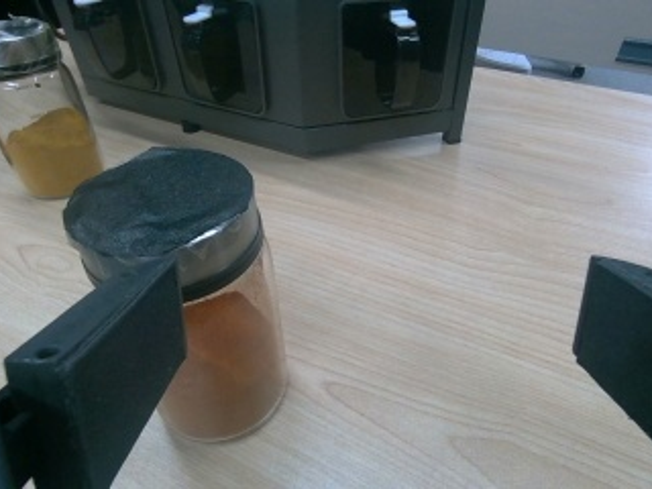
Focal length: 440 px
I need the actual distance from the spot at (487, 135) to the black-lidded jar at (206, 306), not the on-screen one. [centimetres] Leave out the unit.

31.0

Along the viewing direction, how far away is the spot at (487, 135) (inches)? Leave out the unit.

14.2

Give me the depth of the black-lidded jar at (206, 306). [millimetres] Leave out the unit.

121

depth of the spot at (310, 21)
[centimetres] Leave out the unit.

25.9

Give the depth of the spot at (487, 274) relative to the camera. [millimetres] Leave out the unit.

233

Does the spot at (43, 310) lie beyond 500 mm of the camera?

no

